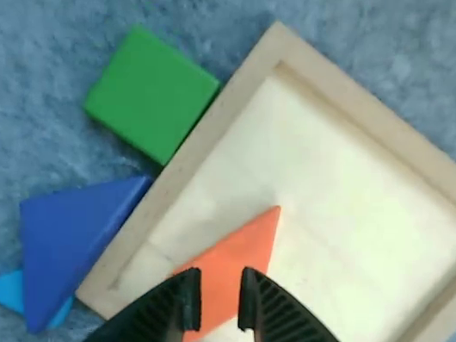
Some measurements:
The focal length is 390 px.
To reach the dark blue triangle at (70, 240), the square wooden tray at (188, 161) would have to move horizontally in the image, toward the left.
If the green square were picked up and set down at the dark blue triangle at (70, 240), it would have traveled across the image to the left.
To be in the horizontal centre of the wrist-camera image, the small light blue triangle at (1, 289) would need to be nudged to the right.
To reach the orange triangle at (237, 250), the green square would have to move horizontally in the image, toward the right.
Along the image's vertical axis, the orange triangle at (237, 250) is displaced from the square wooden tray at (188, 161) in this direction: down.
